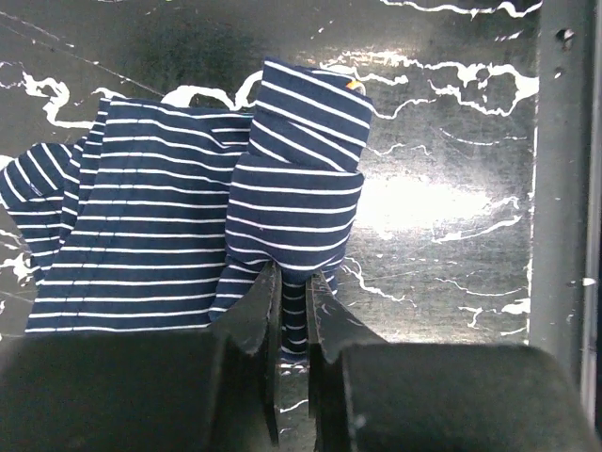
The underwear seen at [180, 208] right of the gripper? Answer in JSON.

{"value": false}

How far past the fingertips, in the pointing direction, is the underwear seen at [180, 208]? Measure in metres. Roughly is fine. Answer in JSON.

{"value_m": 0.02}

